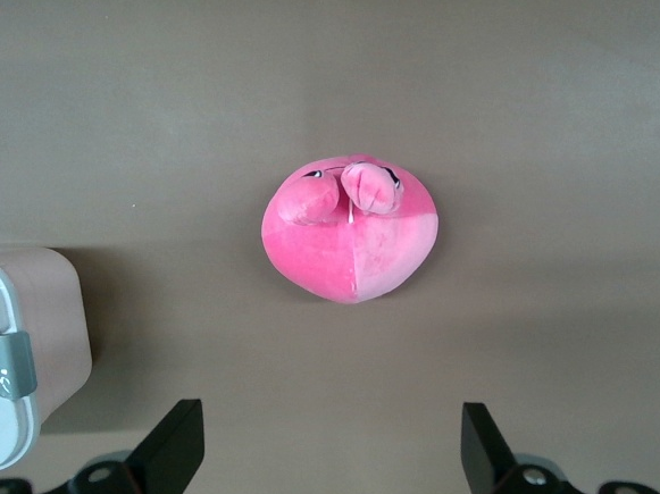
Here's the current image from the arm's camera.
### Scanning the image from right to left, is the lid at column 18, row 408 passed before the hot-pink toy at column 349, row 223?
no

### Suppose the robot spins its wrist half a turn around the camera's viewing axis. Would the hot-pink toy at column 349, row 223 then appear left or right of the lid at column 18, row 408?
left

